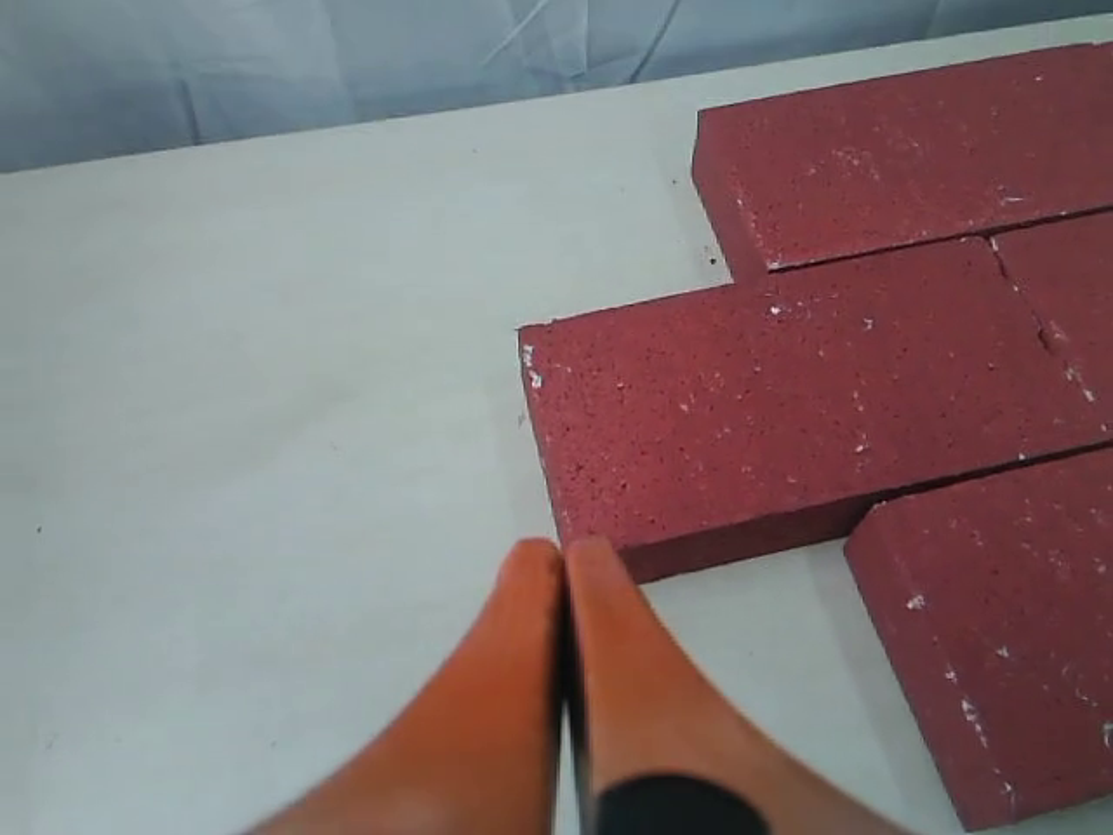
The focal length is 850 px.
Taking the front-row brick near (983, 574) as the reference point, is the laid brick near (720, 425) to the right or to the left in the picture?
left
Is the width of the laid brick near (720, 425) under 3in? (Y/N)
N
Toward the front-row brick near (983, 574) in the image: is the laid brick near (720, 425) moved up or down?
down
